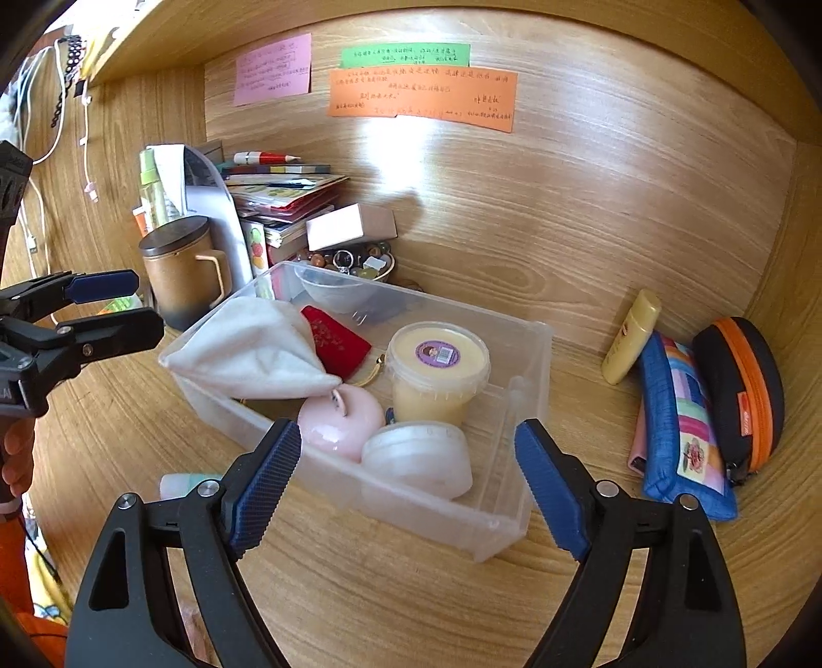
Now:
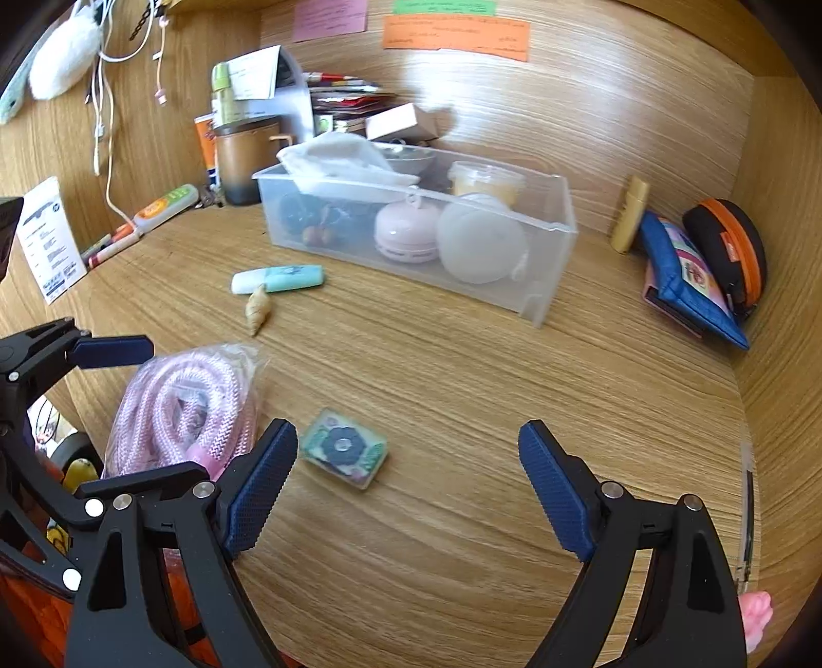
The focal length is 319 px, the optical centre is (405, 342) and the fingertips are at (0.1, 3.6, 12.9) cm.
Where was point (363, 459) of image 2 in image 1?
out of view
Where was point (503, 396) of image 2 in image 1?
[419, 651]
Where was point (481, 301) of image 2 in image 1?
[415, 534]
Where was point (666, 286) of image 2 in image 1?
[653, 484]
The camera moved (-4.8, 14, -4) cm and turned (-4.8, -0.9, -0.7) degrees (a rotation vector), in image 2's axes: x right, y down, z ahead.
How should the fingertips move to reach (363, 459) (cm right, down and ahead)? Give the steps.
Same point in image 1: out of view, so can't triangulate
Depth by eye ≈ 13.1 cm
Right of the camera ≈ -1.8 cm
Down from the camera ≈ 5.1 cm
From the fingertips = (right, down, depth) - fingertips = (-1.8, 5.1, 13.1) - (0.1, 3.6, 12.9) = (-1.9, 1.5, 0.2) cm
Would closing now pinch that exact spot? maybe
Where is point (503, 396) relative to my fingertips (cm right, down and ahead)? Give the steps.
Same point in image 1: (419, 651)
Lens distortion: too large to triangulate
Depth by eye ≈ 17.4 cm
Right of the camera ≈ 5.6 cm
Down from the camera ≈ 3.1 cm
From the fingertips = (right, down, depth) - fingertips = (5.6, 3.1, 17.4) - (0.1, 3.6, 12.9) = (5.5, -0.5, 4.5) cm
Would closing now pinch that exact spot? no
